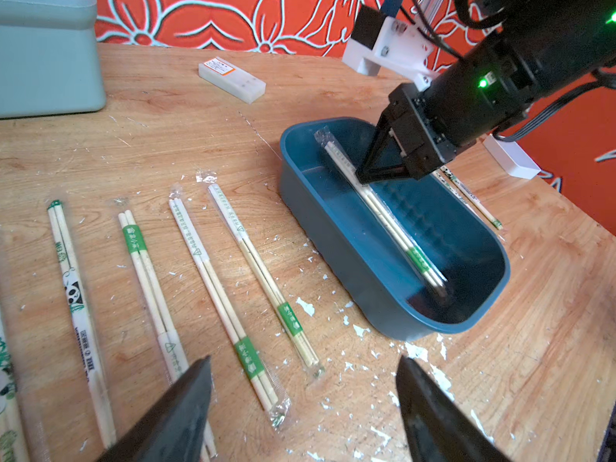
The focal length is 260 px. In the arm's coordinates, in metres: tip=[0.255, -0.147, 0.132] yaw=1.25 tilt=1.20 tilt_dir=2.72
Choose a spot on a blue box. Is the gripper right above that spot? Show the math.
Blue box: pixel (460, 243)
Spot straight below the gripper: (257, 415)
Error right in the image ≈ 0.213 m
Error up in the image ≈ 0.156 m
Image right, in the arm's axes = (cos(yaw), sin(yaw)) = (cos(1.25), sin(1.25)) = (0.315, 0.949)
Image up, in the arm's axes = (-sin(yaw), cos(yaw)) = (-0.949, 0.315)
Move = error right × image right + error up × image up = 0.213 × (0.315, 0.949) + 0.156 × (-0.949, 0.315) = (-0.081, 0.251) m
New position = tip + move = (0.255, -0.147) + (-0.081, 0.251) = (0.174, 0.104) m
Length of the move = √((-0.081)² + 0.251²) = 0.264 m
Lined up (within 0.02 m)? 0.264 ≥ 0.02, so no
